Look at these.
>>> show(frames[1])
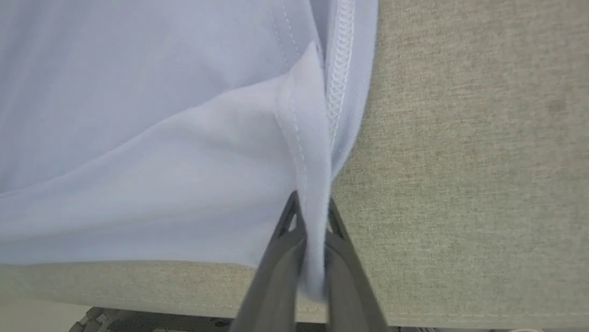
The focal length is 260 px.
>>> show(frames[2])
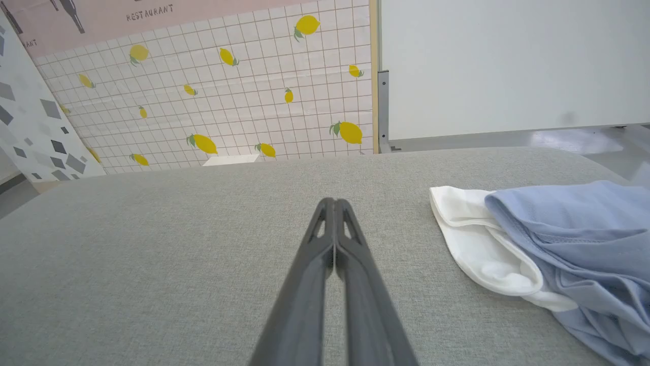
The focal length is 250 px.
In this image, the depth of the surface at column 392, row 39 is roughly 0.914m.
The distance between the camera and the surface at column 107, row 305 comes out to 0.237m.
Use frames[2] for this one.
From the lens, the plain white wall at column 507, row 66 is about 0.924m away.
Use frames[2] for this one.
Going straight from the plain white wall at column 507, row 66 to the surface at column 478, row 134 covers 0.281m.
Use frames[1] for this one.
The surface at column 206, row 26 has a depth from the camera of 0.139m.
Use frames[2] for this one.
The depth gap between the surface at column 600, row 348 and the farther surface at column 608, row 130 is 0.881m.
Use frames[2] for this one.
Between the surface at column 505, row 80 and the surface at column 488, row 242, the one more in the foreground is the surface at column 488, row 242.
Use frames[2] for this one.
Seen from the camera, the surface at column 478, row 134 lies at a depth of 1.087m.
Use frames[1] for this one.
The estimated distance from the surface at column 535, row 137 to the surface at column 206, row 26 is 0.159m.
